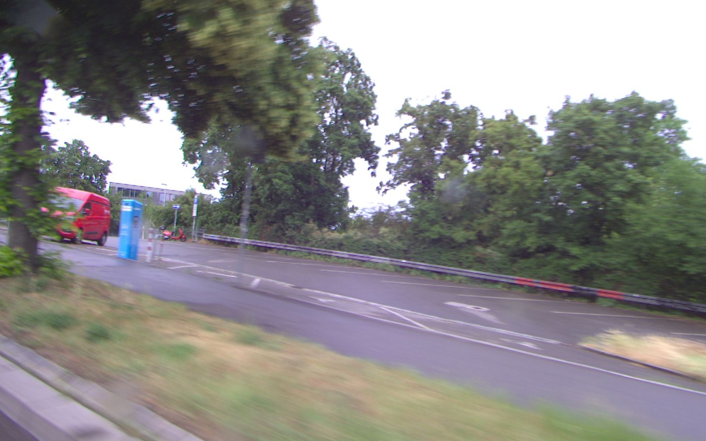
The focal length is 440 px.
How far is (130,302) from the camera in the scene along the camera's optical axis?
6864mm

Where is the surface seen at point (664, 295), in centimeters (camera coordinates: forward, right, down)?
(1916, 1416, 328)

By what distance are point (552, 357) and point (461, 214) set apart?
57.4ft

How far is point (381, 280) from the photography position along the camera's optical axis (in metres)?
19.7

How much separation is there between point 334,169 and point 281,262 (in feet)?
42.2

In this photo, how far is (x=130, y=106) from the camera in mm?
9509

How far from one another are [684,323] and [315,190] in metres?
20.9

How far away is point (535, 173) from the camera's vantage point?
19714mm

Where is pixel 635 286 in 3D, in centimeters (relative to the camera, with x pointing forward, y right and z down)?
(1793, 1195, 266)

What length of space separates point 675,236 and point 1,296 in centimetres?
1905

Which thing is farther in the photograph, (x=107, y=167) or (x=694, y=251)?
(x=107, y=167)

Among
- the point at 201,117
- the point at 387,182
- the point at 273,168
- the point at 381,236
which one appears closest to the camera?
the point at 201,117

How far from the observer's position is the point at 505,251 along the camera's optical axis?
70.2 feet

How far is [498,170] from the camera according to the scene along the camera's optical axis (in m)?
23.1

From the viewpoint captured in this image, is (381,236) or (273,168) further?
(273,168)

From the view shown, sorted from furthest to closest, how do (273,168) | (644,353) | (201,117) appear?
1. (273,168)
2. (201,117)
3. (644,353)

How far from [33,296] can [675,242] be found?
19.2 m

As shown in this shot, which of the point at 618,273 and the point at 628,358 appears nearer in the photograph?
the point at 628,358

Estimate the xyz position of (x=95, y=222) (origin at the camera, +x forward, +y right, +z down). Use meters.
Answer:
(20.66, -11.71, 0.11)

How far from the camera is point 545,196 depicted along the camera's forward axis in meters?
21.0

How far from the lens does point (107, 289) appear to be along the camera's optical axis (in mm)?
7441

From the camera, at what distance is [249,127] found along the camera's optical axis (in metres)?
8.88

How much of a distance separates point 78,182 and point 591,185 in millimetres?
60593
